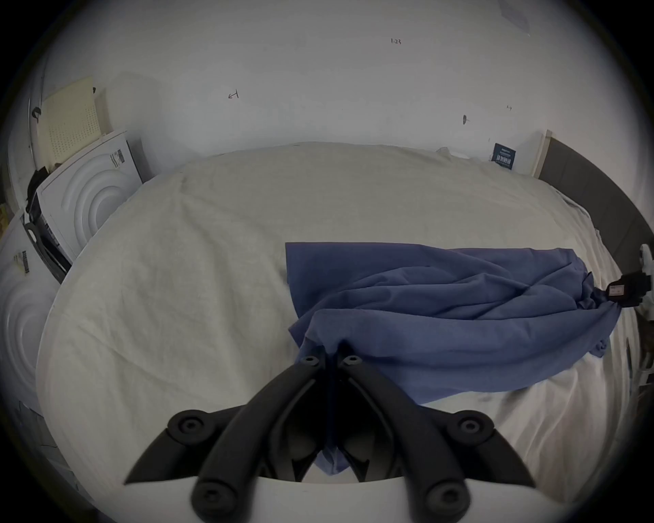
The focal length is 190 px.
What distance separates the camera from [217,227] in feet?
0.88

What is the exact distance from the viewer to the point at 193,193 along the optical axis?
374 mm

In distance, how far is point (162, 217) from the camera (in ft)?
1.02

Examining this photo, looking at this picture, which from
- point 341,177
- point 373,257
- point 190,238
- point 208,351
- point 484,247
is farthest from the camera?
point 341,177

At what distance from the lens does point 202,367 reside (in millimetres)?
134

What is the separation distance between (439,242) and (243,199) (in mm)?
331

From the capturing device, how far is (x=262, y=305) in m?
0.18

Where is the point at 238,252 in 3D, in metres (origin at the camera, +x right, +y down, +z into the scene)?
(-0.111, -0.012, 0.227)

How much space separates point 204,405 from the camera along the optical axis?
0.11 m

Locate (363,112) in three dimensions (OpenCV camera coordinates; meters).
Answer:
(0.140, -0.582, 0.604)

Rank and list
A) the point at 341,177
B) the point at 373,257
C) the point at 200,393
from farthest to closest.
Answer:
the point at 341,177, the point at 373,257, the point at 200,393

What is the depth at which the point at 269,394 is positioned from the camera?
0.202 feet

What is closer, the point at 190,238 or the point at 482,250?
the point at 482,250

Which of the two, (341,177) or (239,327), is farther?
(341,177)

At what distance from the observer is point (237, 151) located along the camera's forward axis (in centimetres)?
63.2

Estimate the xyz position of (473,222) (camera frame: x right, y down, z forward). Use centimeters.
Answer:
(24.8, -6.6, 26.5)

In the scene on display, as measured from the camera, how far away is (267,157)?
1.662ft

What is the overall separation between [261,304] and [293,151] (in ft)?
1.75

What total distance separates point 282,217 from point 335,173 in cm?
18.4

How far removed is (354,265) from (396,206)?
159 millimetres

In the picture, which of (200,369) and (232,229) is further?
(232,229)

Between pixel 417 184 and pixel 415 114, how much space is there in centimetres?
52.5

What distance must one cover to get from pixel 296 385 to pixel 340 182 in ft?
1.16
